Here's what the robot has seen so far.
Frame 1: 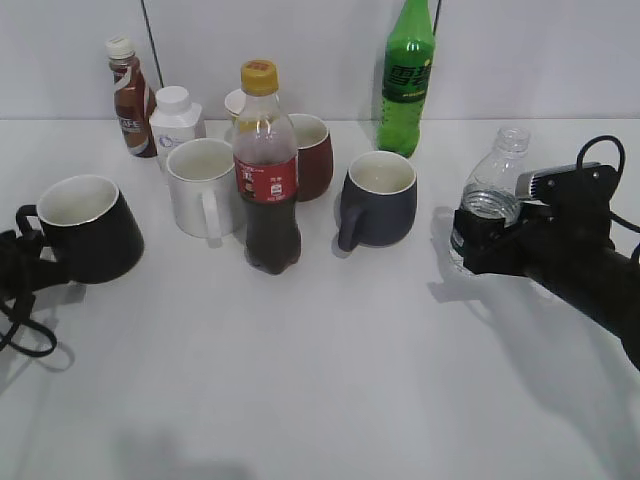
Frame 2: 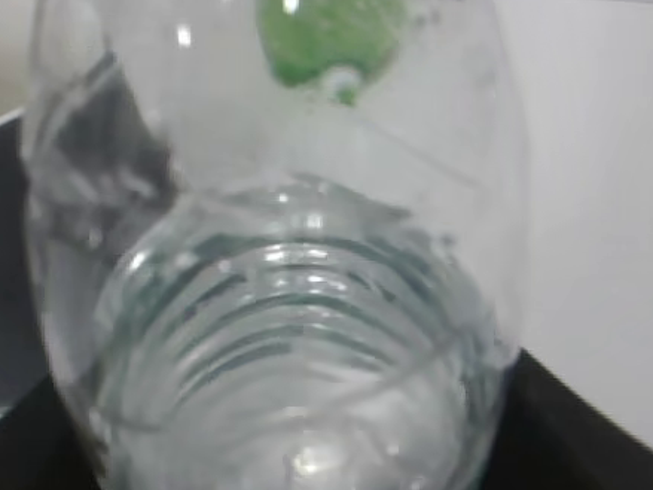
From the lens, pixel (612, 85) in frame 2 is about 314mm away.
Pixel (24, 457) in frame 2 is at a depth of 81mm.
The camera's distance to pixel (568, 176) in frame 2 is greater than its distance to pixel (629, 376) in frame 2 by 64mm.
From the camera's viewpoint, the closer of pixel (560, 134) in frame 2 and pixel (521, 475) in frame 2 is pixel (521, 475) in frame 2.
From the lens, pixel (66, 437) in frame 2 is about 89mm away.
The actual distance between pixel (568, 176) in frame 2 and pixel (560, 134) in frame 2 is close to 27mm.
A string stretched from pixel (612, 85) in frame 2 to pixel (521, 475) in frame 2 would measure 258mm.
